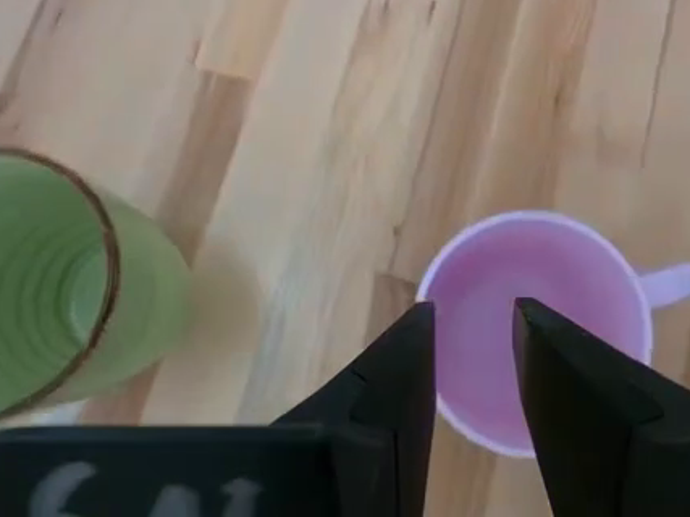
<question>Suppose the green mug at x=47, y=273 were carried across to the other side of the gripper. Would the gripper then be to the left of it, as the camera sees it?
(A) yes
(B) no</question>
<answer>(A) yes</answer>
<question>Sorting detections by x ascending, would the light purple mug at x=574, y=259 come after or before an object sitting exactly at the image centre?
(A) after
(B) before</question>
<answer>(A) after</answer>
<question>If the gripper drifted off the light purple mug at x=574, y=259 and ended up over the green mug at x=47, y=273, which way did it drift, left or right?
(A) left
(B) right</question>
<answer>(A) left</answer>
